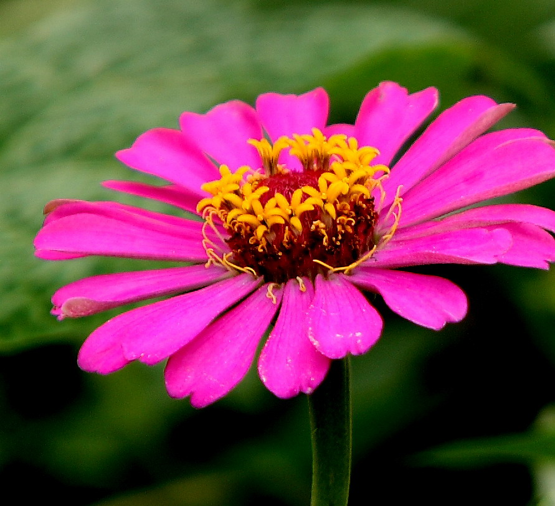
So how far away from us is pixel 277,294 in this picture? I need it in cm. around 13.9cm
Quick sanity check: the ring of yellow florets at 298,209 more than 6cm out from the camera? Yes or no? yes
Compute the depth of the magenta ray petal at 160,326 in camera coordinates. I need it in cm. around 12.7cm
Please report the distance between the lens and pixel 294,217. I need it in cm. around 14.3cm
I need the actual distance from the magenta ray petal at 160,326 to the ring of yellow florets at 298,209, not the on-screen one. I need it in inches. around 1.0in
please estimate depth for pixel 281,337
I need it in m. around 0.126m
